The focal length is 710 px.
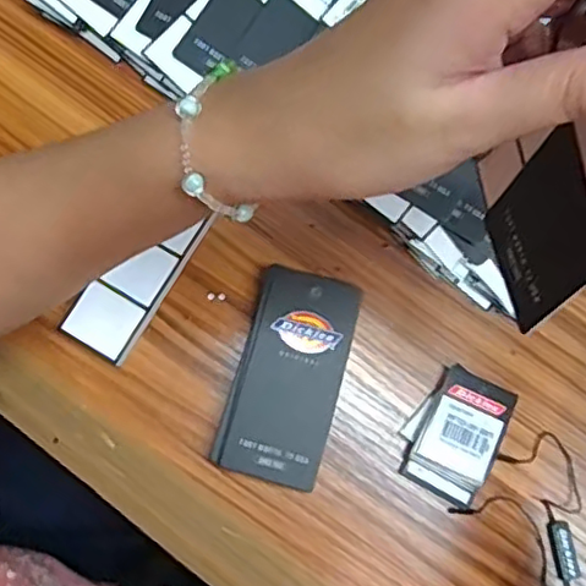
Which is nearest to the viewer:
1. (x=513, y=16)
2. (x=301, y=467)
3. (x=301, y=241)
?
(x=513, y=16)

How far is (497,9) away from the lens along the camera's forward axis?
0.17 metres

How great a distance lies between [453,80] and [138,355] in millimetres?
255

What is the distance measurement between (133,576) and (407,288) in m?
0.26

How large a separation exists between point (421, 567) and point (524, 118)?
0.27 m

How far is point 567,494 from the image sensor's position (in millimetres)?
381

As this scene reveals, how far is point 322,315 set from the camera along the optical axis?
1.237 feet

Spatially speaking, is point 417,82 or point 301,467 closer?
point 417,82

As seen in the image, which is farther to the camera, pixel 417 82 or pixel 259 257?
pixel 259 257

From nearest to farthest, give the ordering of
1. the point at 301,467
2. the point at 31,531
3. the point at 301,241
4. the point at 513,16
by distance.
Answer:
the point at 513,16, the point at 301,467, the point at 301,241, the point at 31,531

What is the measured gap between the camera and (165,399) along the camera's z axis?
1.261 feet

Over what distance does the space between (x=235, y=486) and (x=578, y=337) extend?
7.99 inches

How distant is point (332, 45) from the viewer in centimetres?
19.9

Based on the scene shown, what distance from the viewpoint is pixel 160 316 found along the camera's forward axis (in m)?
0.39

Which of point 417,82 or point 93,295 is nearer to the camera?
point 417,82

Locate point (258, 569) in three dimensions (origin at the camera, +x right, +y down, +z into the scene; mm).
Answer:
(-18, 143, 373)

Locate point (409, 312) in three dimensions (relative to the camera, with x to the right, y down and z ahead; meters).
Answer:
(0.065, 0.011, 0.397)

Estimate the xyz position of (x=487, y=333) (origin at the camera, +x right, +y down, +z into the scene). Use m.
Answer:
(0.108, 0.022, 0.395)

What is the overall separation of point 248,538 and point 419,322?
148mm

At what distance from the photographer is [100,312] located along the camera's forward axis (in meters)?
0.38

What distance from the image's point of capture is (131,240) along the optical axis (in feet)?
0.86

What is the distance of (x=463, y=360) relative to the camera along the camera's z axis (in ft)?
1.29

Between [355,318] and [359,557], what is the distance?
0.12 m
